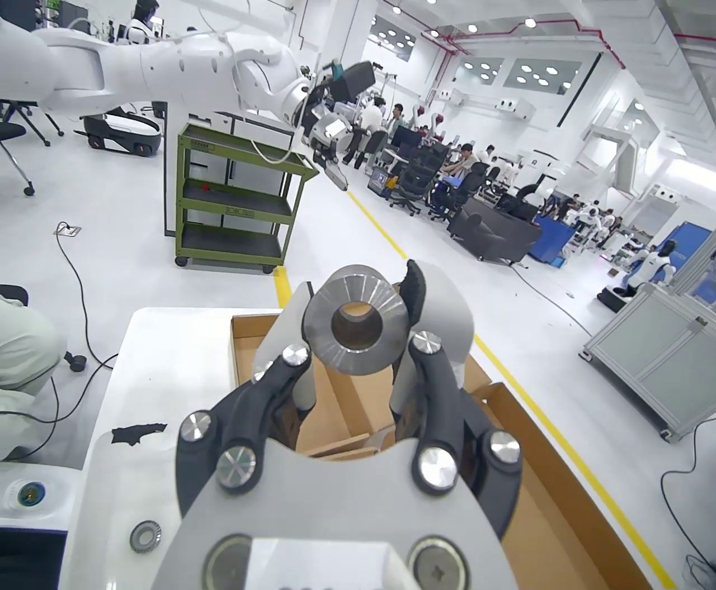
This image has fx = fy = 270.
Measured from the camera, the silver metal sleeve near [355, 363] is 10.3 centimeters away.
The spot at pixel [349, 251] is at a depth of 244.7 centimeters.
Behind the spot at pixel [222, 450], at a greater camera distance, sits the spot at pixel [559, 476], by 26.7 centimeters.
Straight-line distance, the silver metal sleeve near [355, 363] to the spot at pixel [589, 300]: 492.3 centimeters.
Straight-line distance, the spot at pixel [244, 186] to the spot at pixel [414, 238]: 211.4 centimeters.
The spot at pixel [254, 447] sits 6.2 centimeters from the camera.
Of the spot at pixel [244, 186] and the spot at pixel [589, 300], the camera is closer to the spot at pixel [244, 186].
The spot at pixel [414, 238] has a depth from the camera of 325.6 centimeters.
